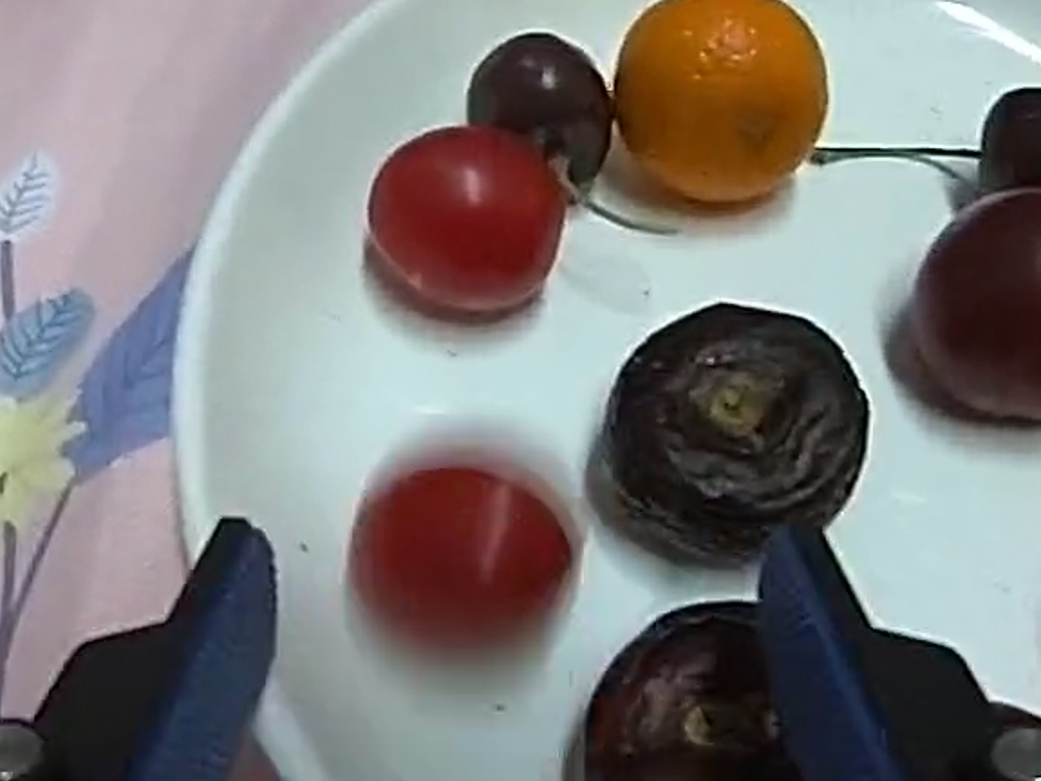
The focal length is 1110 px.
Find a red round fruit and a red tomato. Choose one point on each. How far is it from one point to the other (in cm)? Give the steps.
Red round fruit: pixel (1018, 295), depth ≈ 16.6 cm
Red tomato: pixel (467, 207), depth ≈ 17.7 cm
Offset in the image plane ≈ 9.0 cm
Depth offset = 17.7 - 16.6 = 1.1 cm
Straight-line distance = √(offset in the image plane² + depth offset²) = √(9.0² + 1.1²) = 9.1 cm
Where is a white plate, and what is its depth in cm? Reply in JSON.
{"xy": [978, 541], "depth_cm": 16.8}
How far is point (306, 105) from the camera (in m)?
0.190
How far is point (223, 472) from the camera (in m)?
0.143
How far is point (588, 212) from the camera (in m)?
0.212
